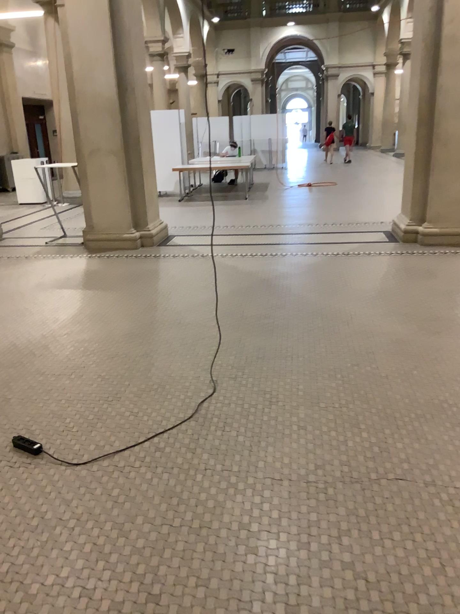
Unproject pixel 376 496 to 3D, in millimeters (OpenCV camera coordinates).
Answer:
(619, 825, 2158)

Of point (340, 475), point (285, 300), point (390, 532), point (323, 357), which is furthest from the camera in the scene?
point (285, 300)

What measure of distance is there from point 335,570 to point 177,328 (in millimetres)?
2449

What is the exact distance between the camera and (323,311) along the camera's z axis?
4.25m

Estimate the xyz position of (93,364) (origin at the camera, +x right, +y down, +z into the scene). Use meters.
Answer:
(-0.92, 0.44, 3.48)

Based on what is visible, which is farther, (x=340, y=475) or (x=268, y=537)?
(x=340, y=475)

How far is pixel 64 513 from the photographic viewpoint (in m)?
2.14

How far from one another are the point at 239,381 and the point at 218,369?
0.72 feet

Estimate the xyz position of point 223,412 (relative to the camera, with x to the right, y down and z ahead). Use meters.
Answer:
(-0.03, 0.62, 2.83)

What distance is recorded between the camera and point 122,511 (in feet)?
7.02

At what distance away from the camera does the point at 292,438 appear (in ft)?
8.45

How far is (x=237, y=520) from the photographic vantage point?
2061 millimetres

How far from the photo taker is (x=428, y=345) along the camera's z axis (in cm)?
354

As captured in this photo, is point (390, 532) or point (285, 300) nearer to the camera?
point (390, 532)

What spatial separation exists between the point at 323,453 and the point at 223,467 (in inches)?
19.2

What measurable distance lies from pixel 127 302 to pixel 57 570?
2.99 metres

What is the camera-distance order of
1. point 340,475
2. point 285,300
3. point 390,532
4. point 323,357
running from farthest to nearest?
1. point 285,300
2. point 323,357
3. point 340,475
4. point 390,532

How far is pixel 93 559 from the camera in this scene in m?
1.90

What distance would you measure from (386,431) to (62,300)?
131 inches

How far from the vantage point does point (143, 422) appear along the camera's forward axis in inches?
109

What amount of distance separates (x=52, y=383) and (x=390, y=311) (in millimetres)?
2636

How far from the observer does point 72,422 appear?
2797 mm
